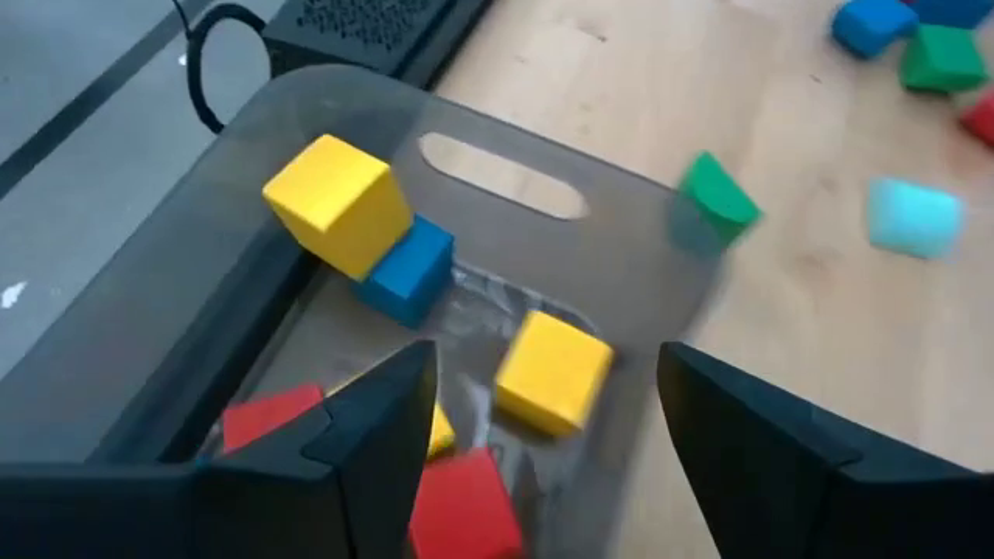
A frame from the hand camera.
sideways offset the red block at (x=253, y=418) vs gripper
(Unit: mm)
left 84 millimeters
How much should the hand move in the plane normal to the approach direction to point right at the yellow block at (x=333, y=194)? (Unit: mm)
left 60 millimeters; up 29 millimeters
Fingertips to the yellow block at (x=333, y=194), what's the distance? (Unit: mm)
86 millimeters
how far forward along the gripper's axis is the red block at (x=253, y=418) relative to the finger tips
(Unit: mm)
31 millimeters
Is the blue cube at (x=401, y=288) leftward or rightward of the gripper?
left
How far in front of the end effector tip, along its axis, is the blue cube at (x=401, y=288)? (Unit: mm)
67 millimeters
